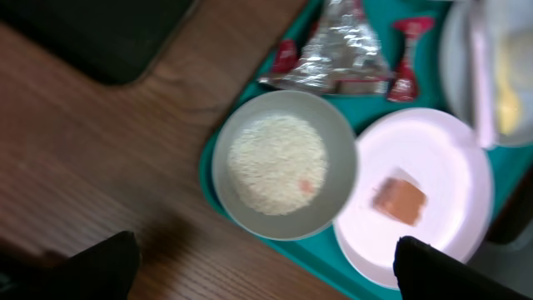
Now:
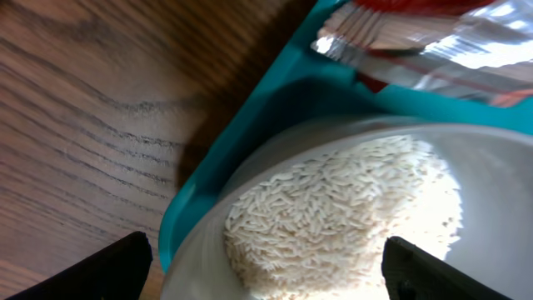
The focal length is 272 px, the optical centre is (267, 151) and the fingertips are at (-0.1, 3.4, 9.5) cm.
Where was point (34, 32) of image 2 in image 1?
[160, 84]
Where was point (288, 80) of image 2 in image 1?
[252, 95]
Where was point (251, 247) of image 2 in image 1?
[239, 169]
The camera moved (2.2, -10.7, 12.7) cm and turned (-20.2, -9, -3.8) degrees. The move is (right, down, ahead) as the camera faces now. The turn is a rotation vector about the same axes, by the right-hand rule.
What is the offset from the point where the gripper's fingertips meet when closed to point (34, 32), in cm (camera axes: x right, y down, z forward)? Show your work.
In image 1: (160, 84)
Lens distortion: small
With the camera's turn undone = (160, 84) rotated by (20.2, 9, 3.8) degrees = (202, -33)
Shift in x = 202 − 34 = 168 px
Pixels from centre = 202 − 267 = -65 px
Depth = (focal length × move right − pixels from centre × move ahead) / shift = (272 × 2.2 − (-65) × 12.7) / 168 = (598.4 − (-825.5)) / 168 = 1423.9 / 168 = 8.5 cm
Right of the camera = (x − centre x) × depth / focal length = (34 − 267) × 8.5 / 272 = -7.3 cm
Down from the camera = (y − centre y) × depth / focal length = (32 − 151) × 8.5 / 272 = -3.7 cm
Offset = (right, down, depth) − fingertips = (-7.3, -3.7, 8.5) − (-0.1, 3.4, 9.5) = (-7.2, -7.1, -1.0) cm
Between the fingers? no
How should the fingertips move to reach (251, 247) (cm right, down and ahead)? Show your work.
In image 1: (239, 169)
Lens distortion: small
With the camera's turn undone = (239, 169) rotated by (20.2, 9, 3.8) degrees = (284, 70)
Shift in y = 70 − 247 = -177 px
Pixels from centre = 70 − 151 = -81 px
Depth = (focal length × move down − pixels from centre × move ahead) / shift = (272 × (-10.7) − (-81) × 12.7) / (-177) = (-2910.4 − (-1028.7)) / (-177) = -1881.7 / (-177) = 10.6 cm
Right of the camera = (x − centre x) × depth / focal length = (251 − 267) × 10.6 / 272 = -0.6 cm
Down from the camera = (y − centre y) × depth / focal length = (247 − 151) × 10.6 / 272 = 3.7 cm
Offset = (right, down, depth) − fingertips = (-0.6, 3.7, 10.6) − (-0.1, 3.4, 9.5) = (-0.5, 0.3, 1.1) cm
Between the fingers? maybe
